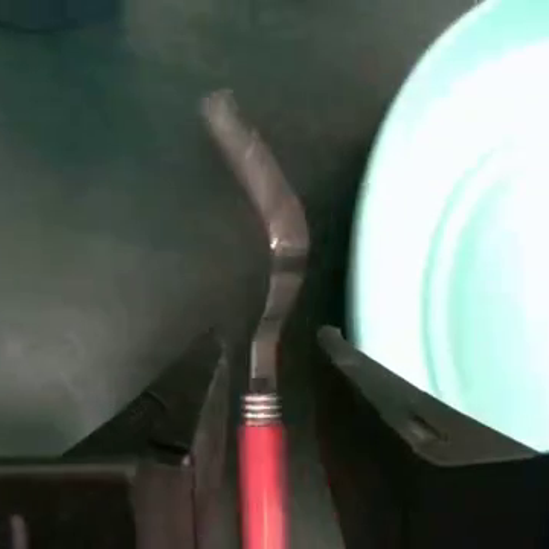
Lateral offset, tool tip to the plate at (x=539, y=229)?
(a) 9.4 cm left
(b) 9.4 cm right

(b)

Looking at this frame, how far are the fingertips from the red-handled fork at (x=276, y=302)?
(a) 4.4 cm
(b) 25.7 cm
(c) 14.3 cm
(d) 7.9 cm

(a)

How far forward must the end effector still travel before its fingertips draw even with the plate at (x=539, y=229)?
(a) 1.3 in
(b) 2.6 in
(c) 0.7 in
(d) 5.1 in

(b)

